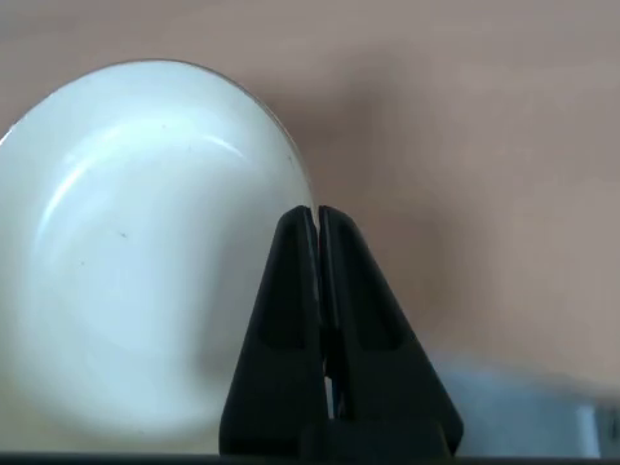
The z-distance from the camera to the spot at pixel (x=548, y=92) is 9 inches.
From the camera's viewpoint, the farther of the spot at pixel (x=61, y=266) and the spot at pixel (x=255, y=69) is the spot at pixel (x=255, y=69).
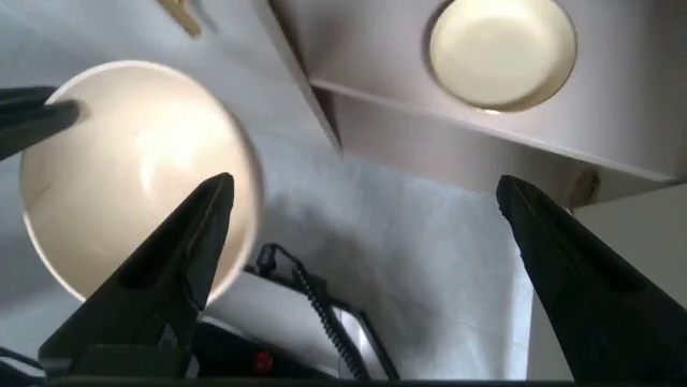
The z-distance from the camera to the spot at pixel (x=522, y=95) is 14 inches.
From the camera's viewpoint, the farther of the spot at pixel (x=513, y=366) and the small bowl seen at (x=502, y=52) is the spot at pixel (x=513, y=366).
